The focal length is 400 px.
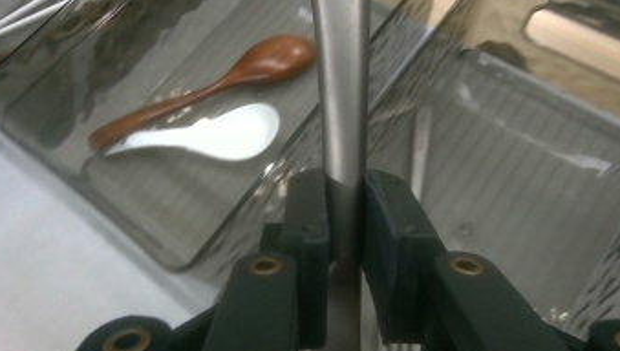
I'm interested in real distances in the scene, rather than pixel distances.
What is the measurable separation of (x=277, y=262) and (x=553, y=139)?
10.92 inches

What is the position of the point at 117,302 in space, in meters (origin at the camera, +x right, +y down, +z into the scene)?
(-0.126, 0.083, 0.258)

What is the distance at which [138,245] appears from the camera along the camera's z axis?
0.893ft

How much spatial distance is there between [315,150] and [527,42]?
169mm

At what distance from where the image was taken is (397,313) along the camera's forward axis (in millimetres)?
73

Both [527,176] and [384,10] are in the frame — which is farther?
[384,10]

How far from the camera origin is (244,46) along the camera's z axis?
328 millimetres

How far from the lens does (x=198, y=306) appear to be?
0.833 feet

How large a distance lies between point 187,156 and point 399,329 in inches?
9.76

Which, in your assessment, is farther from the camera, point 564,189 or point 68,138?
point 68,138

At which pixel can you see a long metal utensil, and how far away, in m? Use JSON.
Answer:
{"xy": [339, 64], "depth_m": 0.084}

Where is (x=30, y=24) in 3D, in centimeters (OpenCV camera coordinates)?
(-25.2, -13.6, 35.4)

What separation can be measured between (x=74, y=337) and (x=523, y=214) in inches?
11.87

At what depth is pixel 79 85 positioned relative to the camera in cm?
29.3

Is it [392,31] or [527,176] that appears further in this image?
[527,176]

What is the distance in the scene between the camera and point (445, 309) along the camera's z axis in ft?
0.201

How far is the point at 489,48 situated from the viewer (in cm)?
30.1

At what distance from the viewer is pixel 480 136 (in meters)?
0.283
